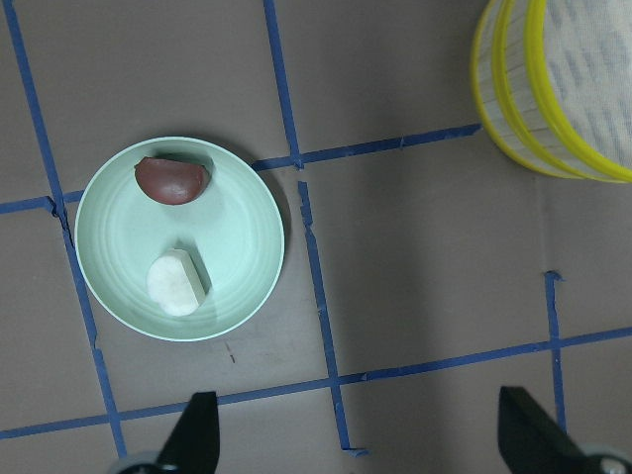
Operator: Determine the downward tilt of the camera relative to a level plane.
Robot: Around 81 degrees
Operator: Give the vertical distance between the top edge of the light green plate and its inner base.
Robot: Around 24 mm
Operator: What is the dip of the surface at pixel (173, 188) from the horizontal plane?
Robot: Around 7 degrees
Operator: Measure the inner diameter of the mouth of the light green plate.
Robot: Around 190 mm
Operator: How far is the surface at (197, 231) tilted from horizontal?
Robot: Around 0 degrees
